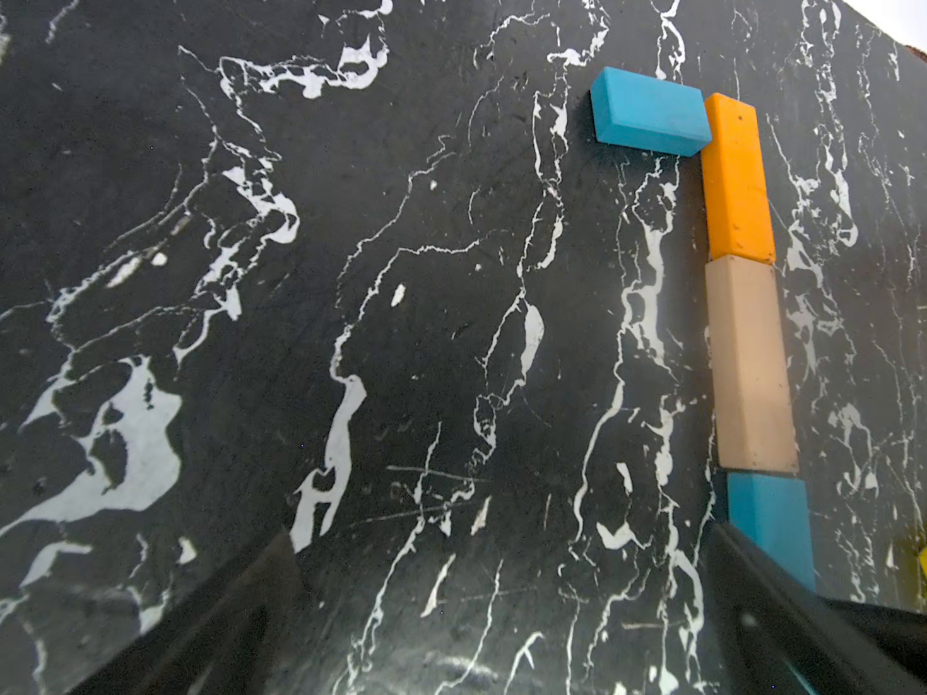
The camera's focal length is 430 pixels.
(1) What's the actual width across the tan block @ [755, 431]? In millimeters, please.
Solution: Approx. 33 millimeters.
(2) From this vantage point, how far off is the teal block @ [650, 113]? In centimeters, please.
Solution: Approx. 20.5 centimeters.
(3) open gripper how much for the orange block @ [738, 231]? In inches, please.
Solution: Approx. 1.2 inches.
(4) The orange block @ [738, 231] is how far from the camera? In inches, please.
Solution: Approx. 8.1 inches.
